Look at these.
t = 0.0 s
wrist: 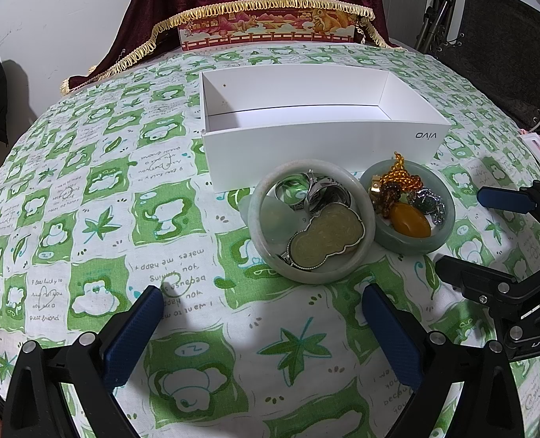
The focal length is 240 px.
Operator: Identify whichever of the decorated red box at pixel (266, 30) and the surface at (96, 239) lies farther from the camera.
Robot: decorated red box at pixel (266, 30)
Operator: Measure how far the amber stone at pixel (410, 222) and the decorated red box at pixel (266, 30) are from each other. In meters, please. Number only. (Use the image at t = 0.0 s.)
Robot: 0.504
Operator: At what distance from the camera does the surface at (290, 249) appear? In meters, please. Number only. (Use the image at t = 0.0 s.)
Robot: 0.125
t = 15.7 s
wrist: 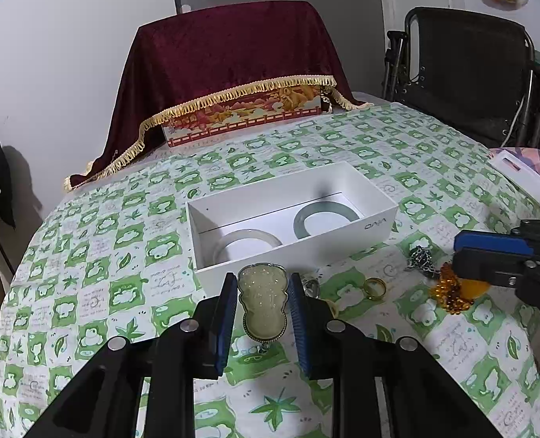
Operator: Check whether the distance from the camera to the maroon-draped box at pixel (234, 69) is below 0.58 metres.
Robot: yep
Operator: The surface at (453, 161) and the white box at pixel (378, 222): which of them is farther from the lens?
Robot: surface at (453, 161)
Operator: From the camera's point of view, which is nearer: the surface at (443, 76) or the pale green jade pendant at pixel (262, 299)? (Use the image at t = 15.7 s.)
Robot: pale green jade pendant at pixel (262, 299)
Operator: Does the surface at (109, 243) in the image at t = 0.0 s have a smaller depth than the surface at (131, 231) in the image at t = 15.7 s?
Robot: yep
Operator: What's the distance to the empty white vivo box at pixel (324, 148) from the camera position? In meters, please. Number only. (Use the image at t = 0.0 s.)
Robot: 0.140
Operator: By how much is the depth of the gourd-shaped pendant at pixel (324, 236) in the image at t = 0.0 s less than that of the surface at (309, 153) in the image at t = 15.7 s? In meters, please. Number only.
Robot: 0.261
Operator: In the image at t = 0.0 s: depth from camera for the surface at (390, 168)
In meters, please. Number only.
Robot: 0.149
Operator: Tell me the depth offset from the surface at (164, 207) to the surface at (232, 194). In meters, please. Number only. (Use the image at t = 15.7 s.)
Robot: -0.069
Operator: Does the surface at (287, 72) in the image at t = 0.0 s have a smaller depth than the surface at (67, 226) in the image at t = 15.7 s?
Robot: yep
